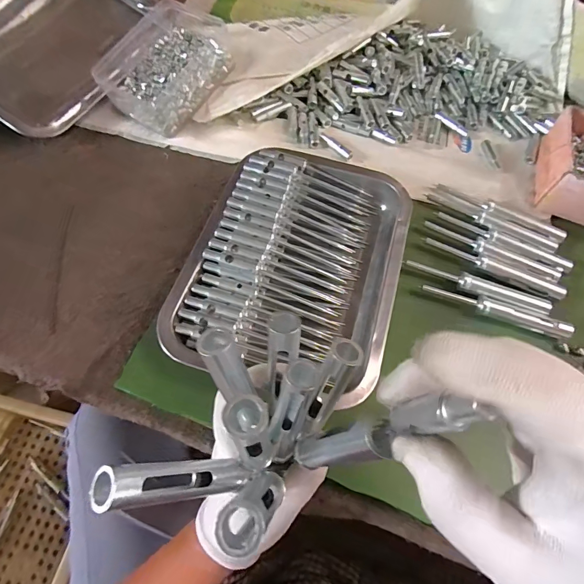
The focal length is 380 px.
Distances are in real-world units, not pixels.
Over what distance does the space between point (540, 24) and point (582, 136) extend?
0.174m

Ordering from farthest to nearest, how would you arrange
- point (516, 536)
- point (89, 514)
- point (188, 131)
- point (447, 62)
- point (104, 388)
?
point (447, 62)
point (188, 131)
point (89, 514)
point (104, 388)
point (516, 536)

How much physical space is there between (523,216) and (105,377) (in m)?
0.461

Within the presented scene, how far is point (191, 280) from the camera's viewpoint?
340 millimetres

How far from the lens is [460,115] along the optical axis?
1.678 feet

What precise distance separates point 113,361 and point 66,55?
0.419 m

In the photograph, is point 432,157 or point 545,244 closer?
point 545,244

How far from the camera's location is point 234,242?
34.9cm

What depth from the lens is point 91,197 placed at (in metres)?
0.423

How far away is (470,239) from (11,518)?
0.936 meters

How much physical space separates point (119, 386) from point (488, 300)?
1.149 feet

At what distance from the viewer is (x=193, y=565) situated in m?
0.257

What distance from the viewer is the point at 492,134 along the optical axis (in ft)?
1.626

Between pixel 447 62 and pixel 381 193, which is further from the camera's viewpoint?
pixel 447 62

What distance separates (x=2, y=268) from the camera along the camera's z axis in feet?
1.226

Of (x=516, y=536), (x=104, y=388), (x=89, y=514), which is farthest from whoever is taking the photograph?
(x=89, y=514)

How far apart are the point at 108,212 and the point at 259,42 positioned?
0.302 meters

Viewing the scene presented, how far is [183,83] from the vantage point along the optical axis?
0.454m

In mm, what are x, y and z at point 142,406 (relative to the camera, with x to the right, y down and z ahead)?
(-127, 97, 321)

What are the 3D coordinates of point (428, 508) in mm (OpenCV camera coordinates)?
(48, 76, 132)

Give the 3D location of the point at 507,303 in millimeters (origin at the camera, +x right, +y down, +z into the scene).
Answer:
(212, 11, 372)

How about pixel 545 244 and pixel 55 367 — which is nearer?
pixel 55 367

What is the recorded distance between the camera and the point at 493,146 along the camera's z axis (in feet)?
1.592
